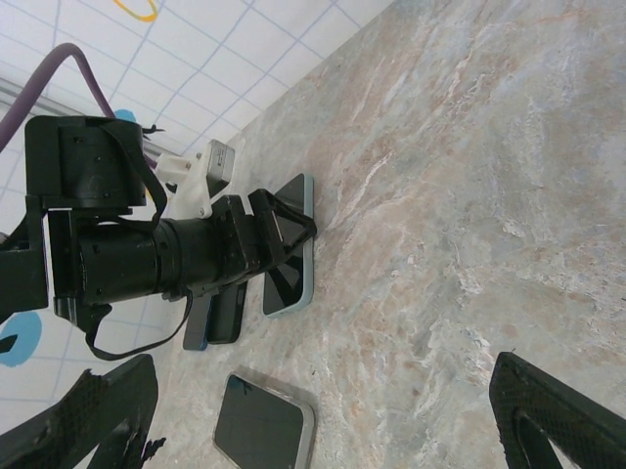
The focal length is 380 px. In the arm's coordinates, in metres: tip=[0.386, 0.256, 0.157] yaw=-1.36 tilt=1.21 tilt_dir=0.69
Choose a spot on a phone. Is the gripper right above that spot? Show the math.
Phone: at (266, 429)
Going straight down, the gripper lands at: (571, 410)
Error right in the picture ≈ -0.236 m
Error up in the picture ≈ 0.001 m
Picture right, in the arm's axes = (cos(yaw), sin(yaw)) = (cos(-1.36), sin(-1.36)) = (0.209, -0.978)
Picture up, in the arm's axes = (-sin(yaw), cos(yaw)) = (0.978, 0.209)
Move = error right × picture right + error up × picture up = -0.236 × (0.209, -0.978) + 0.001 × (0.978, 0.209) = (-0.048, 0.231) m
Goal = tip + move = (0.386, 0.256) + (-0.048, 0.231) = (0.338, 0.487) m
Distance to move = √((-0.048)² + 0.231²) = 0.236 m
Lined up (within 0.02 m)? 0.236 ≥ 0.02, so no
